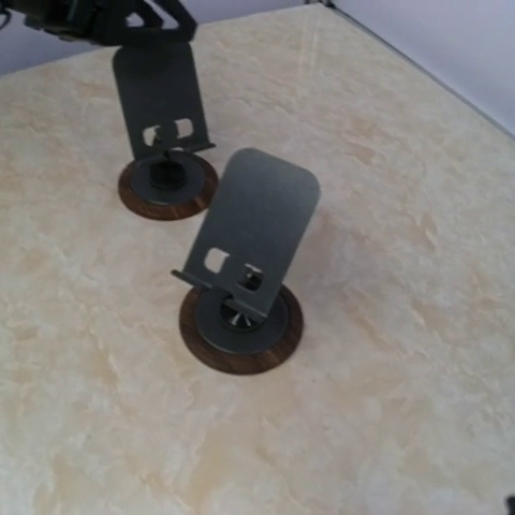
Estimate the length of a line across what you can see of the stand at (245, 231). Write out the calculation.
True size: about 15.6 cm
Opposite edges: (228, 373), (256, 150)
Size in the image = sqrt((256 - 228)^2 + (373 - 150)^2) = 225 px
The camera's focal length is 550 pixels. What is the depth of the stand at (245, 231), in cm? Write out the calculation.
Depth = focal length * true size / size in the image = 550 * 15.6 / 225 = 38.1 cm
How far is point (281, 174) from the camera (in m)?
0.342
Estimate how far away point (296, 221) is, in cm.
33.8
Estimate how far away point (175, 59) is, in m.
0.426
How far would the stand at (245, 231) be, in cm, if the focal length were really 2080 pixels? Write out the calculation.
Depth = focal length * true size / size in the image = 2080 * 15.6 / 225 = 144.2 cm
